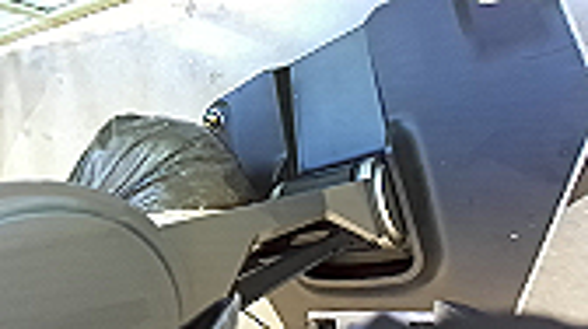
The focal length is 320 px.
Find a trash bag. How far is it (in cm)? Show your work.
Position in the image: (155, 159)
Opposite edges: (78, 164), (236, 164)
Size in the image = 236 - 78 = 158 px
Real size ≈ 20.9 cm
Distance from the camera = focal length × real size / size in the image = 320 × 20.9 / 158 = 42.3 cm
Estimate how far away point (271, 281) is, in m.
0.24
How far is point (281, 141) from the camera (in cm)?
60.5
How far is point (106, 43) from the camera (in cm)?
145.4
